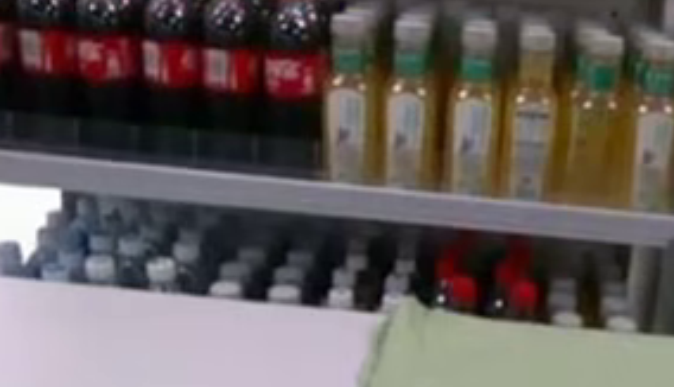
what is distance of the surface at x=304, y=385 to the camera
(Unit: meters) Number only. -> 0.34
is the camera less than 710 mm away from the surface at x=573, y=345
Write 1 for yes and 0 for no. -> 1
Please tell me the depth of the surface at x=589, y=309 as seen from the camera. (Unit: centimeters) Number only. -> 102
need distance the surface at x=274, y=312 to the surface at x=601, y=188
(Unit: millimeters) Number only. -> 606
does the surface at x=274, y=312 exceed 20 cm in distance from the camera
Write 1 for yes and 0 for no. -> 1
